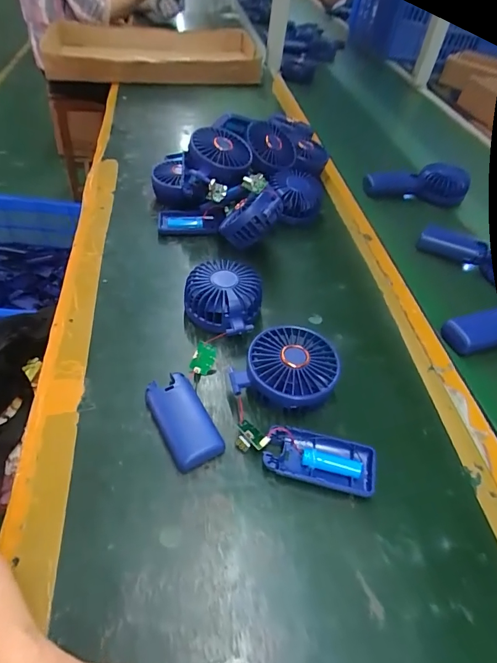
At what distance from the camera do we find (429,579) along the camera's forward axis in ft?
0.998

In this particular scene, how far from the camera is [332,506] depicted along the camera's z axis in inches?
13.28

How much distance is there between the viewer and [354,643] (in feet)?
0.896

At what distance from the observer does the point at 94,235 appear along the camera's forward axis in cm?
55.7

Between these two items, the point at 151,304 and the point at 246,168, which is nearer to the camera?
the point at 151,304

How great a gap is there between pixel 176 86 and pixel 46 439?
0.979m

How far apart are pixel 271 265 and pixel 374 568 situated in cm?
36.5

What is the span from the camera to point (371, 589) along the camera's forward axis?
0.298 m

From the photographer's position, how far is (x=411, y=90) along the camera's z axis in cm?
124.4

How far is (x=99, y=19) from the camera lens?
1.273m

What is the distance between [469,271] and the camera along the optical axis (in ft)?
2.024

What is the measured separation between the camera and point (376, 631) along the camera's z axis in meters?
0.280

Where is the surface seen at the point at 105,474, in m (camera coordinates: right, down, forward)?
(-0.118, 0.118, 0.334)

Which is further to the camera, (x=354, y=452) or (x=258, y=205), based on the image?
(x=258, y=205)

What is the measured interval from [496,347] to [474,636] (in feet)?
1.015

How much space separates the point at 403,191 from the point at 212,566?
2.222 ft

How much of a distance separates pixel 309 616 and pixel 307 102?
1.323 m

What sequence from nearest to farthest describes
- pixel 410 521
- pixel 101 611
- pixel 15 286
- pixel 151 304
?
pixel 101 611 < pixel 410 521 < pixel 151 304 < pixel 15 286

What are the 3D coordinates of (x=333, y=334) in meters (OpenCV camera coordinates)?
(0.099, 0.004, 0.471)

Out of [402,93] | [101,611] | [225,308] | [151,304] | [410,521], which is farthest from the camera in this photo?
[402,93]

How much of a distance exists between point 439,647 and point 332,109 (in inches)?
53.19

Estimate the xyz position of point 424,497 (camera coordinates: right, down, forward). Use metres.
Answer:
(0.151, 0.142, 0.347)

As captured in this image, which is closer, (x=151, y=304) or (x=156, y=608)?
(x=156, y=608)
